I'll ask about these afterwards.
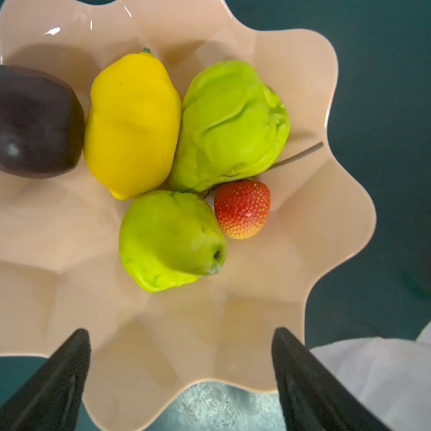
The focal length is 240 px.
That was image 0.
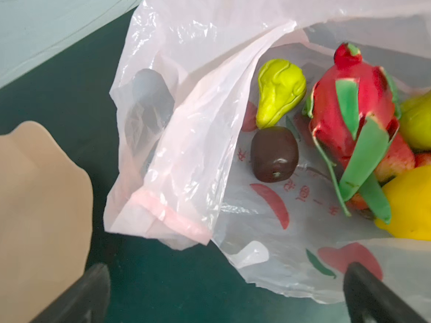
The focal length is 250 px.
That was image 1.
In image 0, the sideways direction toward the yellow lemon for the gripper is left.
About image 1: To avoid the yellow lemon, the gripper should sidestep left.
